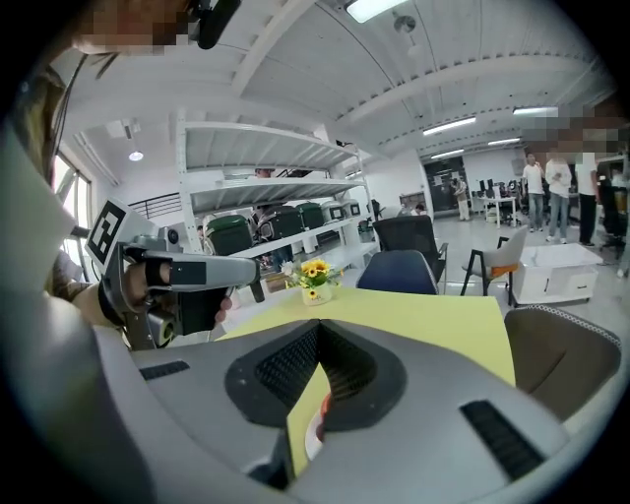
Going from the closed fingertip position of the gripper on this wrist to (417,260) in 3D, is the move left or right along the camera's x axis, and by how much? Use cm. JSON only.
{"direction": "right", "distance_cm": 52.1}

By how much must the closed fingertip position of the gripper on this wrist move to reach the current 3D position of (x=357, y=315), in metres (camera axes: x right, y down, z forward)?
(0.133, 0.171, 0.348)

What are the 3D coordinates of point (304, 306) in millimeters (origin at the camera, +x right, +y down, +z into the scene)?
(-61, 247, 590)

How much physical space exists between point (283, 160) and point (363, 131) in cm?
264.9

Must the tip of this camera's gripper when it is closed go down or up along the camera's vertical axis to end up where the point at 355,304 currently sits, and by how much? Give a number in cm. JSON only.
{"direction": "down", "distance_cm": 15.8}

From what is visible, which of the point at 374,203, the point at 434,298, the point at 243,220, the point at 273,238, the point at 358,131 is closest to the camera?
the point at 434,298

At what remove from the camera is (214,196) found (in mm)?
819

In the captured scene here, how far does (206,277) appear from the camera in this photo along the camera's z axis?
0.362 ft

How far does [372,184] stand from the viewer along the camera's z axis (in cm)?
541.3

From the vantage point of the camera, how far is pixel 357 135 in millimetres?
2985

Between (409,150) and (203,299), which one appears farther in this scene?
(409,150)

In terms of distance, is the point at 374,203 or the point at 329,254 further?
the point at 374,203

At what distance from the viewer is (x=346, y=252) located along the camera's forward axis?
1.89 meters

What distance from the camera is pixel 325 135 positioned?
6.975 feet

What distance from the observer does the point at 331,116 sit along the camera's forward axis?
2242 millimetres

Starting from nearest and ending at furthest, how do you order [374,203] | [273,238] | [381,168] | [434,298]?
[434,298] → [273,238] → [381,168] → [374,203]

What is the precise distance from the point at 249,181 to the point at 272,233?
0.39 metres

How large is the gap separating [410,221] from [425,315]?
79.1cm

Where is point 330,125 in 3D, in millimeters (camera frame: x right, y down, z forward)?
(197, -2232, 2261)

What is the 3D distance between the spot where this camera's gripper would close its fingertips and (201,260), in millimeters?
104

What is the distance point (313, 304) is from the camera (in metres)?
0.58

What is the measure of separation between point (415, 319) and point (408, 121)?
419.4 centimetres

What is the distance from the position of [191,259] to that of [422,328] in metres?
0.48

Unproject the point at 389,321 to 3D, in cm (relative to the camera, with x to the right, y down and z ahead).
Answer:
(20.5, 21.8, 38.6)

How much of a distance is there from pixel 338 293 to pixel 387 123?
3.90 m

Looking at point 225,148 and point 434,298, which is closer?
point 434,298

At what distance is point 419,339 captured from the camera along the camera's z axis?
0.949 ft
